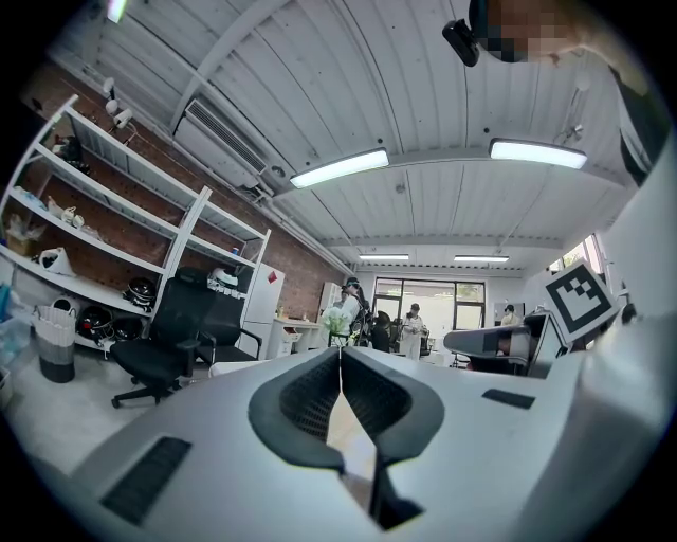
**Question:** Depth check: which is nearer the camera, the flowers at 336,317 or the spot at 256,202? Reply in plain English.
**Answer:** The flowers at 336,317 and the spot at 256,202 differ in depth, and the closer of them is the flowers at 336,317.

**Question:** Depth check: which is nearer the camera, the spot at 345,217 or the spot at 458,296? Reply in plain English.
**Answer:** The spot at 345,217 and the spot at 458,296 differ in depth, and the closer of them is the spot at 345,217.

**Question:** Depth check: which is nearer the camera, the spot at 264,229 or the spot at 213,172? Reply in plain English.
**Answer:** The spot at 264,229 and the spot at 213,172 differ in depth, and the closer of them is the spot at 213,172.

